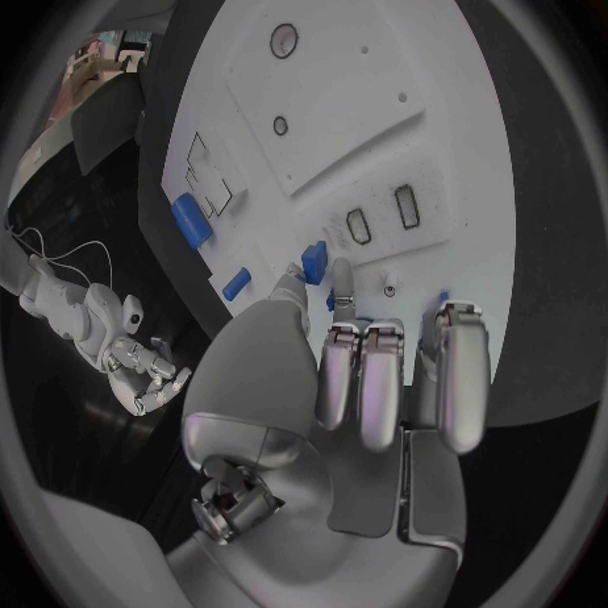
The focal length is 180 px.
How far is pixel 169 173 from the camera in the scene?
7.65 inches

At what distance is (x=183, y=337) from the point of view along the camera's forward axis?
37.70 inches

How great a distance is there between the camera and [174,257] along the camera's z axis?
351mm

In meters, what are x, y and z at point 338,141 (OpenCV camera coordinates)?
(0.022, -0.084, 0.093)

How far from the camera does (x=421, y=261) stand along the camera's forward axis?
0.116 m

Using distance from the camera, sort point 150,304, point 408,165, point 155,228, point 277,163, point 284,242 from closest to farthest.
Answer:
1. point 408,165
2. point 277,163
3. point 284,242
4. point 155,228
5. point 150,304

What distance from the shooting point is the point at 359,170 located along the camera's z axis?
10.4cm

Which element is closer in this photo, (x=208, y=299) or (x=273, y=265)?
(x=273, y=265)

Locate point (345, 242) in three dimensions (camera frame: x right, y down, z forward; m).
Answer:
(0.033, -0.039, 0.133)

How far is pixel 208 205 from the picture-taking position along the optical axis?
6.95 inches

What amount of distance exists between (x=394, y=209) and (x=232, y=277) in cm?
20.5

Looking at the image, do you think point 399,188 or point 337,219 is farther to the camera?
point 337,219

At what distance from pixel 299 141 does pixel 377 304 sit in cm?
13.0

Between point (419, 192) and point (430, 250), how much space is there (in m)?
0.039

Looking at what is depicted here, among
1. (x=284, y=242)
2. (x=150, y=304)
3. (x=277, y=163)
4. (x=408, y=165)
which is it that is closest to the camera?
(x=408, y=165)

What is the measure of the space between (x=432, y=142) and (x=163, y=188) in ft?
1.177

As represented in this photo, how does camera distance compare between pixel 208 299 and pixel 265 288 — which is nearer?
pixel 265 288

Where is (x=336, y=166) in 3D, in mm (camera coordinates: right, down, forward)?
(23, -78, 109)

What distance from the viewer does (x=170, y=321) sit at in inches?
32.66

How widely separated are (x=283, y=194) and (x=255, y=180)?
31 millimetres

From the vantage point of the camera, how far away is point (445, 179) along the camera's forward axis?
3.09 inches

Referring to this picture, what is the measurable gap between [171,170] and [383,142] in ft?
0.909

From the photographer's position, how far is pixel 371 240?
121mm
